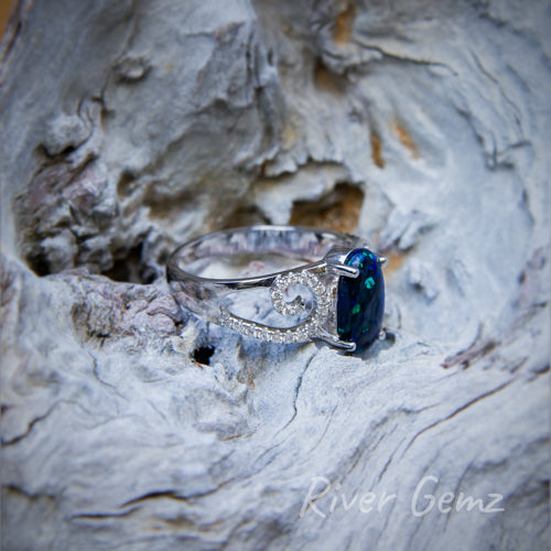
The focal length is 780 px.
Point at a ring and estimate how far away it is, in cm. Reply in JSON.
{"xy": [292, 292], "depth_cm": 8.0}
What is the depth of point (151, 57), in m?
0.086
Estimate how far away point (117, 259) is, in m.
0.090
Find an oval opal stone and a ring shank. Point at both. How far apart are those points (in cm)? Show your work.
Oval opal stone: at (360, 301), depth ≈ 7.5 cm
Ring shank: at (237, 246), depth ≈ 9.8 cm
Offset in the image plane ≈ 1.5 cm
Depth offset = 9.8 - 7.5 = 2.3 cm
Distance = sqrt(offset in the image plane^2 + depth offset^2) = sqrt(1.5^2 + 2.3^2) = 2.7 cm
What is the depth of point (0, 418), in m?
0.061
